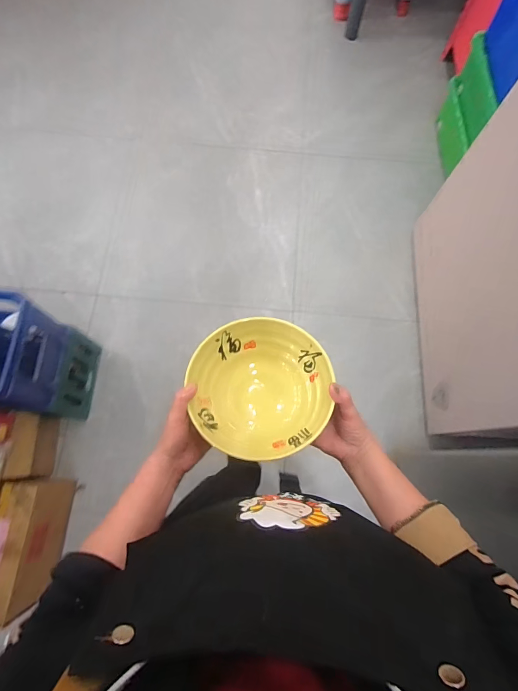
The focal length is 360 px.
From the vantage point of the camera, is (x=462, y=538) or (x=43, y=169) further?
(x=43, y=169)

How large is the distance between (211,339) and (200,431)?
0.427 ft

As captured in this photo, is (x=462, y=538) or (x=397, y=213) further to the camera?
(x=397, y=213)

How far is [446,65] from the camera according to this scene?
183.4cm

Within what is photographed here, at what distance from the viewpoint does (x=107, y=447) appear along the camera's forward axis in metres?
1.30

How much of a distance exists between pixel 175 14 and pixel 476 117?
5.386 feet

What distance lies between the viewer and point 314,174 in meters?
1.63

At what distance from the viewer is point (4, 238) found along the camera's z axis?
4.848 ft

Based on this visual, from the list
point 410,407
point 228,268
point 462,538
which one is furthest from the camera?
point 228,268

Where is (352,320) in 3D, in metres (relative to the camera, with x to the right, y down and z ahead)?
(0.370, -0.100, 1.425)

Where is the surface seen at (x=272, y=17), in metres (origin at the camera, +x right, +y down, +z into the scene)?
(0.071, -1.765, 1.941)

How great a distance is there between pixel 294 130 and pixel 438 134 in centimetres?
69.9

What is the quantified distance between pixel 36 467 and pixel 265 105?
1.84 metres

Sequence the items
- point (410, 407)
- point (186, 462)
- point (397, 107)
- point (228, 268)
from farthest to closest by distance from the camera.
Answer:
point (397, 107)
point (228, 268)
point (410, 407)
point (186, 462)

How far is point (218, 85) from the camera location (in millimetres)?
1789

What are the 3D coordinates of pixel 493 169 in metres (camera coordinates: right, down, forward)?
(0.686, -0.516, 1.054)

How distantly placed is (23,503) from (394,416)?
121.8 cm

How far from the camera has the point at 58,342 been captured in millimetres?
1099

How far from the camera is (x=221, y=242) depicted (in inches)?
59.22

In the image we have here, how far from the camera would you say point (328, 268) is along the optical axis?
1.51 metres

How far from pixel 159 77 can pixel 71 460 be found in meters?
1.83

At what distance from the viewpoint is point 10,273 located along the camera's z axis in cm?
142.8

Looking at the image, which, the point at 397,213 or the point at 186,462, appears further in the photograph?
the point at 397,213
